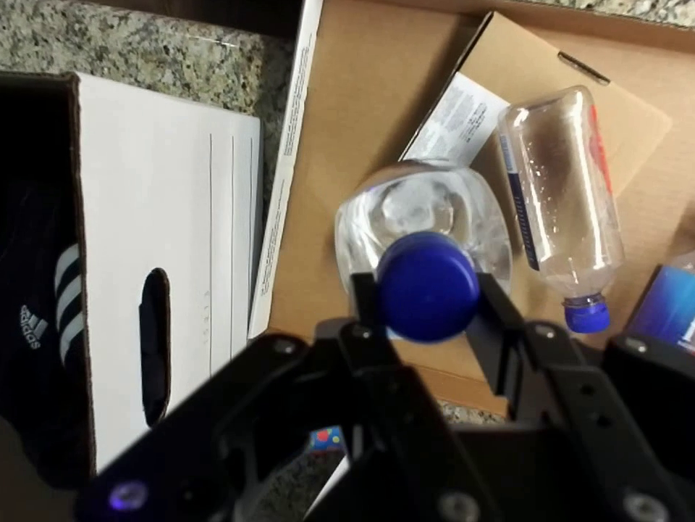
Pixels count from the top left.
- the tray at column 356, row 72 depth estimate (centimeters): 46.3
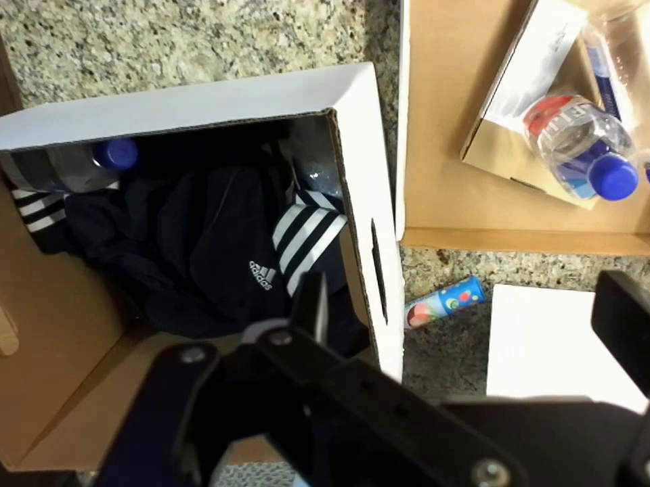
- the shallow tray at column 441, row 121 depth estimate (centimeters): 54.8
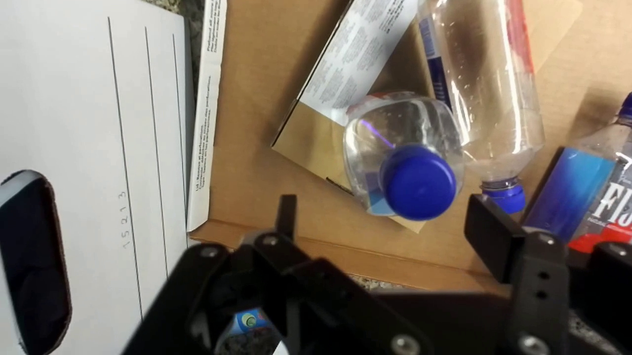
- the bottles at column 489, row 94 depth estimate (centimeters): 25.9
